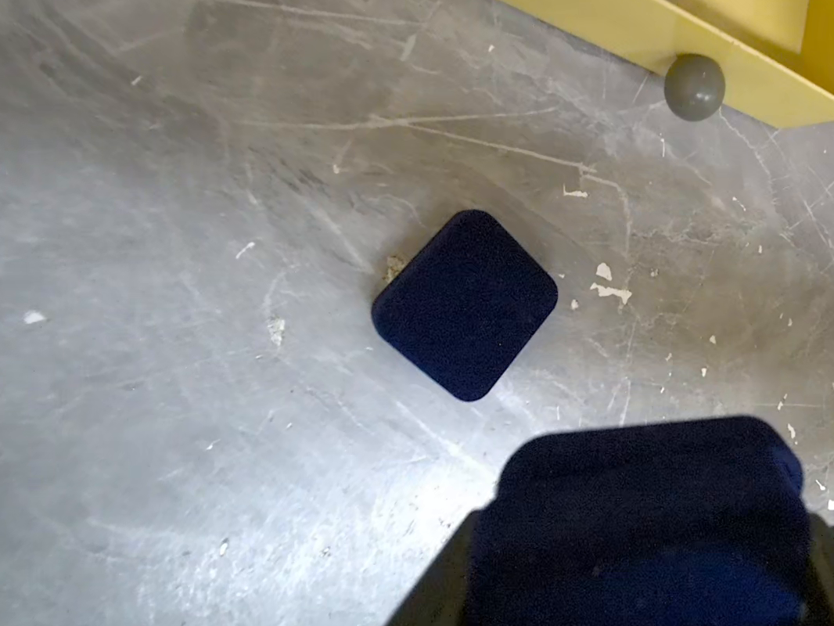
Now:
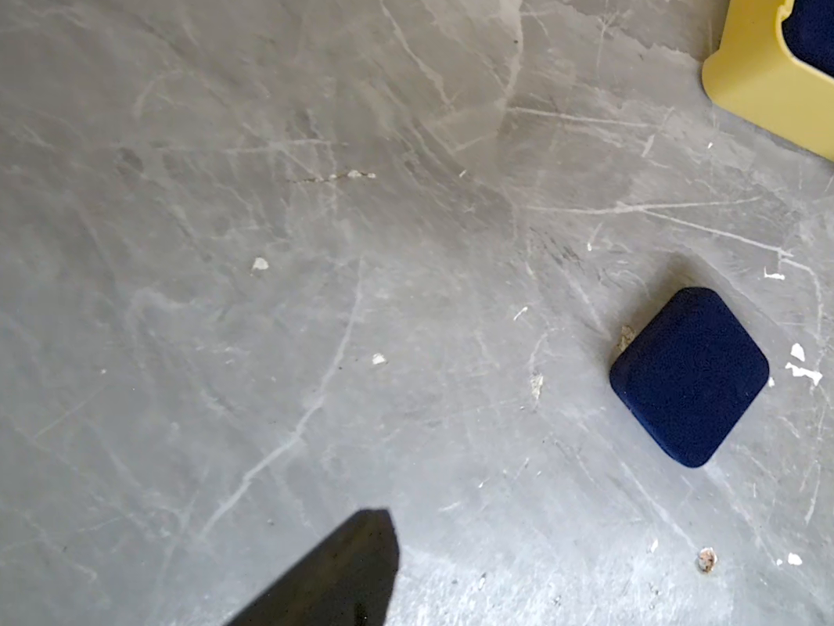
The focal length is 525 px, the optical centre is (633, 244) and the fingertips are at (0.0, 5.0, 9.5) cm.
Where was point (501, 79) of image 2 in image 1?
out of view
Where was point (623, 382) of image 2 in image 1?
[381, 320]
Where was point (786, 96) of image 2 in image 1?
out of view
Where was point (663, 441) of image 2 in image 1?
[436, 378]
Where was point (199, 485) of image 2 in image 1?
out of view
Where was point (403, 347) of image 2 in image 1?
[70, 301]
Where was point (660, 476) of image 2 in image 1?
[446, 412]
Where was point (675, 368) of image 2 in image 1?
[444, 302]
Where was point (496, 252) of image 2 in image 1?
[200, 178]
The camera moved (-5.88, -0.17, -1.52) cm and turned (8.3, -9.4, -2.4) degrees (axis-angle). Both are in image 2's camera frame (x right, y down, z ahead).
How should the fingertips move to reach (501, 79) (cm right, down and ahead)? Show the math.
In image 1: out of view, so can't triangulate
Depth by eye: about 22.2 cm
Right of the camera: about -5.6 cm
Down from the camera: about -6.6 cm
From the fingertips = (right, down, depth) - fingertips = (-5.6, -6.6, 22.2) - (0.0, 5.0, 9.5) = (-5.6, -11.6, 12.7) cm
Between the fingers? no
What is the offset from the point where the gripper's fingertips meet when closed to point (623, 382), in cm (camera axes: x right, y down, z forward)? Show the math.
In image 1: (381, 320)
Lens distortion: small
Without the rotation = (381, 320) rotated by (-8.3, 9.4, 2.4) degrees = (470, 384)
Parallax in x = 470 - 623 = -153 px
Pixels from centre = 470 - 633 = -163 px
Depth = (focal length * move right - pixels from centre * move ahead) / parallax = (525 * (-5.88) - (-163) * (-1.52)) / (-153) = (-3087 - 247.76) / (-153) = -3334.76 / (-153) = 21.8 cm
Right of the camera: about -0.4 cm
Down from the camera: about 5.3 cm
From the fingertips = (right, down, depth) - fingertips = (-0.4, 5.3, 21.8) - (0.0, 5.0, 9.5) = (-0.4, 0.3, 12.3) cm
Between the fingers? no
